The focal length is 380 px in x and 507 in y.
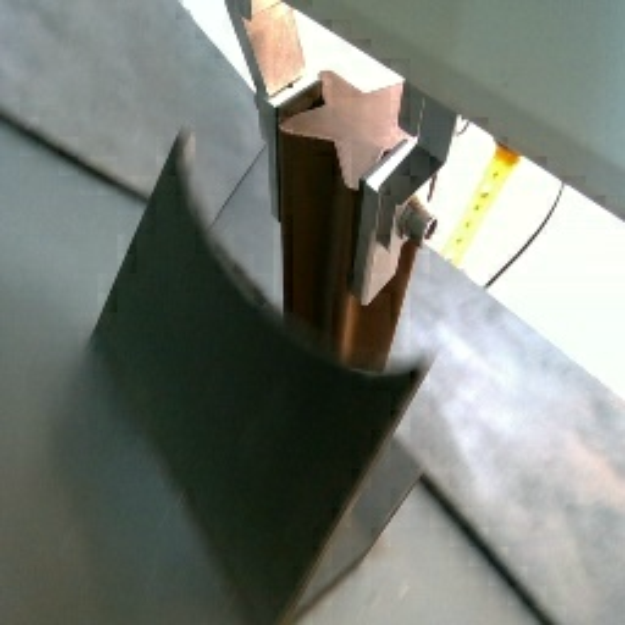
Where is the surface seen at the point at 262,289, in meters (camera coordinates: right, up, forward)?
(-0.045, 0.021, 0.408)

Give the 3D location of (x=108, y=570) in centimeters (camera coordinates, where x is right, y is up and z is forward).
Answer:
(-4.9, -4.8, 9.4)

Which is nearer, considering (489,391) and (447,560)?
(447,560)

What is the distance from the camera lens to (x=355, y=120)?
127 millimetres

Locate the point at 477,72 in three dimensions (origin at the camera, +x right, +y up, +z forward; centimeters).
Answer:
(3.0, 3.2, 6.6)

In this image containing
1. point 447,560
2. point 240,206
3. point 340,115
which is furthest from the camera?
point 240,206

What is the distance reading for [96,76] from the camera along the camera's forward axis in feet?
1.125

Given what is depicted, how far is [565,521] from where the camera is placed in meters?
0.287

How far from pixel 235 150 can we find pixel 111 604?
1.563 ft

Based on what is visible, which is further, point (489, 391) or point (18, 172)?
point (489, 391)

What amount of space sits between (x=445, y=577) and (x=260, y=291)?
10.46 inches

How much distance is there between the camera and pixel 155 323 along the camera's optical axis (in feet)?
0.478

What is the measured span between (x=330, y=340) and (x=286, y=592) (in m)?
0.068

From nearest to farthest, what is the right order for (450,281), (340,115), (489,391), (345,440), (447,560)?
(345,440), (340,115), (447,560), (489,391), (450,281)

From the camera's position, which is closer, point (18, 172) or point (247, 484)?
point (247, 484)

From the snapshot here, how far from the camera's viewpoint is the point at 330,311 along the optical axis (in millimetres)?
141

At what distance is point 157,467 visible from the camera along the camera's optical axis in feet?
0.429

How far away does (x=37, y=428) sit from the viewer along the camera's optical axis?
11.1 centimetres

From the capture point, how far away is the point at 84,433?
0.121 m

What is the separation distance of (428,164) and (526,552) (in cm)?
26.7

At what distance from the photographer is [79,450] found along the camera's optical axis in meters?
0.114

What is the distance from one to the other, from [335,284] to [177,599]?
0.085 meters

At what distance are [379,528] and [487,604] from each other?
0.102 metres
